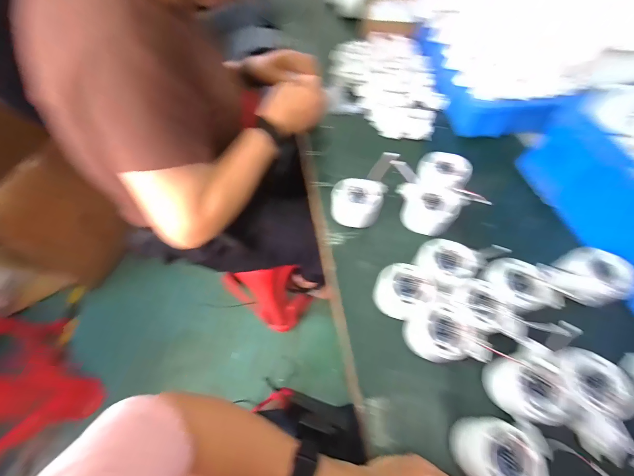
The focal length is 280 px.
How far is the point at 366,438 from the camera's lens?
306 millimetres

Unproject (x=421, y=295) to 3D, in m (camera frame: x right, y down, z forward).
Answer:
(0.124, 0.067, 0.327)

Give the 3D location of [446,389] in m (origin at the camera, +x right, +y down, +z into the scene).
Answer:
(0.150, 0.176, 0.319)

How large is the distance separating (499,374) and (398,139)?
0.41m

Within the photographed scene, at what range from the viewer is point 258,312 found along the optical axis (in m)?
1.02

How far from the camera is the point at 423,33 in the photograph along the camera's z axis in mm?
563

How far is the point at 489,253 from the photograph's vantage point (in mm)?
369

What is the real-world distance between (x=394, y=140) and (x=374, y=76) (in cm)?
18.6

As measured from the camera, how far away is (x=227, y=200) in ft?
1.38

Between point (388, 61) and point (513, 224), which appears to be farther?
point (388, 61)

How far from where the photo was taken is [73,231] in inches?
41.70

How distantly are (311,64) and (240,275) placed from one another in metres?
0.70

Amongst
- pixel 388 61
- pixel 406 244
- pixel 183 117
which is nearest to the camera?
pixel 183 117

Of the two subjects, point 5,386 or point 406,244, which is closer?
point 406,244

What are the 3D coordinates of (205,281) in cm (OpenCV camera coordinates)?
(-40.0, 15.6, 100.0)

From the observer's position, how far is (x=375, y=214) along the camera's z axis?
41.3 cm

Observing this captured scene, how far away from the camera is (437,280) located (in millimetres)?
333

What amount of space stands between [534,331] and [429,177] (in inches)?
9.54

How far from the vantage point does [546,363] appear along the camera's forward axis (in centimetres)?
29.2

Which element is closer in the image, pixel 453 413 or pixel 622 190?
pixel 453 413

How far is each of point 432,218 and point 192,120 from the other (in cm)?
35.0

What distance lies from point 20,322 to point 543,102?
5.566ft

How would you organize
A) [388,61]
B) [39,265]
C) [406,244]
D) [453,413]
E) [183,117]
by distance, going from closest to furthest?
[453,413], [183,117], [406,244], [388,61], [39,265]
